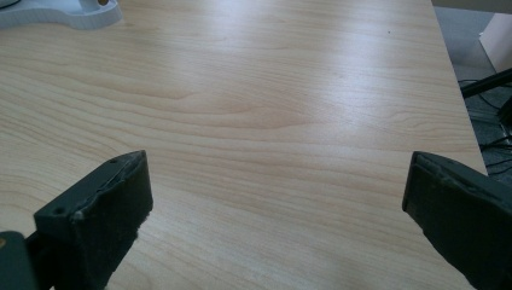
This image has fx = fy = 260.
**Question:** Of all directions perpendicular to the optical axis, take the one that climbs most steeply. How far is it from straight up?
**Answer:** 46 deg

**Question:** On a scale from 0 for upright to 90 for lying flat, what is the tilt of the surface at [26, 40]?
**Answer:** 90 deg

